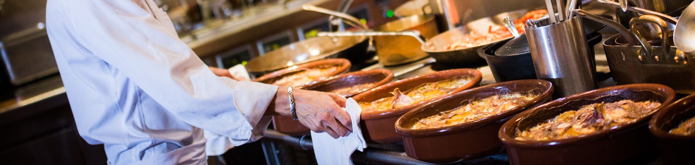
### What's the distance from my viewpoint to the terracotta clay dish at (390,115)? Say it as you would aloud.
one hundred sixty centimetres

